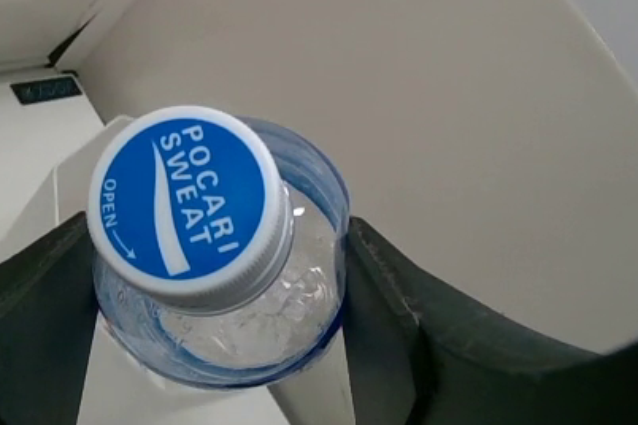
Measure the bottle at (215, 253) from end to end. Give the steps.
Physical size ≈ 5.3 cm
Opposite edges: (210, 387), (222, 113)
Size in pixels = √((222 − 210)² + (387 − 113)²) = 274 px
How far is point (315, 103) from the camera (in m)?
0.77
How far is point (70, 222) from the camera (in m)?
0.14
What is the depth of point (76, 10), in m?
0.81
